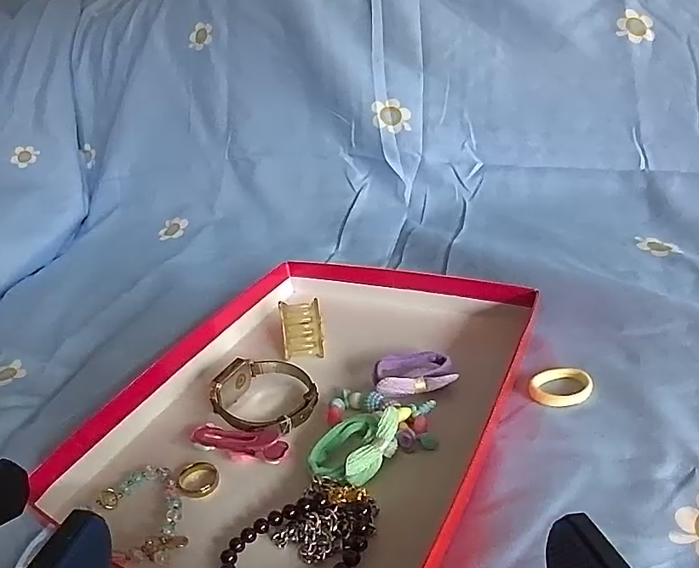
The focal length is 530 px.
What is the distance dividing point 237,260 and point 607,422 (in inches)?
16.89

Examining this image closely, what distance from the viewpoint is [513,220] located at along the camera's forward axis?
1.678 ft

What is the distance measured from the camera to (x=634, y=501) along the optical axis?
7.95 inches

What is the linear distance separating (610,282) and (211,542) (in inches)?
12.89

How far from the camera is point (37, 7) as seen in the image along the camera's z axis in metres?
0.822

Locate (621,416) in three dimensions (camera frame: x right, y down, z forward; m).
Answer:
(0.152, 0.069, 0.257)

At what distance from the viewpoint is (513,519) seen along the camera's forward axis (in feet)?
0.677

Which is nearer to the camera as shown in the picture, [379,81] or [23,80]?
[379,81]

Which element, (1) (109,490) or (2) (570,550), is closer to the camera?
(2) (570,550)

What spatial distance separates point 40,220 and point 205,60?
36.0 centimetres

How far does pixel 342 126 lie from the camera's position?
612mm

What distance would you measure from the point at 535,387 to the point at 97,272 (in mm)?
562

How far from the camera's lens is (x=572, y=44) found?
532 mm

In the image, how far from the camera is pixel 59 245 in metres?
0.750

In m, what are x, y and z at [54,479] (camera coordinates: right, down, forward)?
(-0.167, 0.105, 0.245)

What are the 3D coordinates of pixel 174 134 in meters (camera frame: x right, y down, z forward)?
(-0.257, -0.229, 0.733)

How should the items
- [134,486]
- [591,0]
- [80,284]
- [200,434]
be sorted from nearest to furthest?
[134,486], [200,434], [591,0], [80,284]

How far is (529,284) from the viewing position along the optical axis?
0.397 m

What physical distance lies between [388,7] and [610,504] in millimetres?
601

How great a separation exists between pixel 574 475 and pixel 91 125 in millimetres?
892

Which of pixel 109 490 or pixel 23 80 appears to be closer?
pixel 109 490

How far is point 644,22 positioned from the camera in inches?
19.52

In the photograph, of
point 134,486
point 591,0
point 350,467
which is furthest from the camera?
point 591,0
